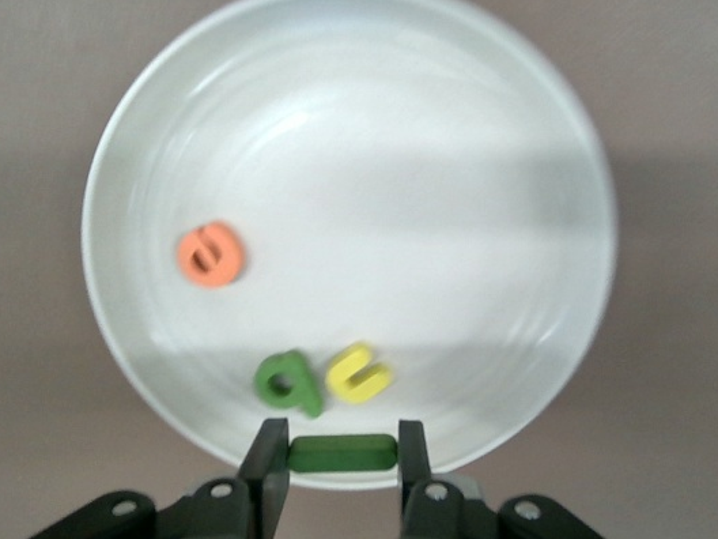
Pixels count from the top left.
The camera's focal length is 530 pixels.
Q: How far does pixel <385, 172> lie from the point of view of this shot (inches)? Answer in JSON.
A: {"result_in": 8.2}
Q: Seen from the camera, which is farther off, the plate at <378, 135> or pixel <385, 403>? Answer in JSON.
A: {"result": "pixel <385, 403>"}
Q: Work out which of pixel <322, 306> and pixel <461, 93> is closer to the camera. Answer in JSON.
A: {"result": "pixel <461, 93>"}
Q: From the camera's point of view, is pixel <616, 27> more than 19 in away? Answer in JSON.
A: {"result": false}
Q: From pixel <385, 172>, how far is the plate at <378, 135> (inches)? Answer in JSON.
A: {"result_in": 0.6}
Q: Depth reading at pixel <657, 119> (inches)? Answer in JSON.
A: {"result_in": 8.0}
